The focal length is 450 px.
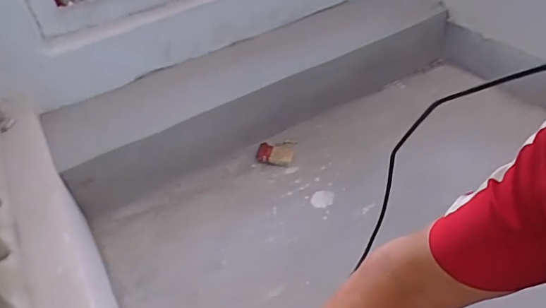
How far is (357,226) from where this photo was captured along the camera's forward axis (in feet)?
3.434

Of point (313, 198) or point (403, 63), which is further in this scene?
point (403, 63)

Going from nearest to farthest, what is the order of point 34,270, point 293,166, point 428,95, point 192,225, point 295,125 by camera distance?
point 34,270 → point 192,225 → point 293,166 → point 295,125 → point 428,95

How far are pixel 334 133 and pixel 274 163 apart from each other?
21.5cm

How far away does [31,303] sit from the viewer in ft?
2.013

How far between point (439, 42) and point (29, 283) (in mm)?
1348

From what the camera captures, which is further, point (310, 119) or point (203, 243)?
point (310, 119)

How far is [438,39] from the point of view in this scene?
147.8 centimetres

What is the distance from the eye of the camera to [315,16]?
1.583 metres

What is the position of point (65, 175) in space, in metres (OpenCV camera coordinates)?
(-0.475, 0.049, 1.035)

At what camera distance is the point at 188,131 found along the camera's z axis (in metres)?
1.140

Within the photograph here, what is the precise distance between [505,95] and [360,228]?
0.589 meters

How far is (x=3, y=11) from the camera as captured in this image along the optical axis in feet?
3.819

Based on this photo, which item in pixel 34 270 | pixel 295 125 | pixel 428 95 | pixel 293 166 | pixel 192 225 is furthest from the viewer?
pixel 428 95

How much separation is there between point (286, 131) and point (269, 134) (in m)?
0.053

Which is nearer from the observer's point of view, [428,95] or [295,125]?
[295,125]

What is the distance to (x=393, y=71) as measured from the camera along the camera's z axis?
1.437 meters

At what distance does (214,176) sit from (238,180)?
0.226ft

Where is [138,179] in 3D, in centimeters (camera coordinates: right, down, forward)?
(-33.8, 6.3, 113.3)

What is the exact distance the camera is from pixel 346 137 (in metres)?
1.296

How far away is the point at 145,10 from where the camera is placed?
1.288 metres

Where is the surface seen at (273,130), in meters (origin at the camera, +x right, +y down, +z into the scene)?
(0.001, -0.067, 1.285)

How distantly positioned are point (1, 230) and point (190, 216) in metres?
0.474
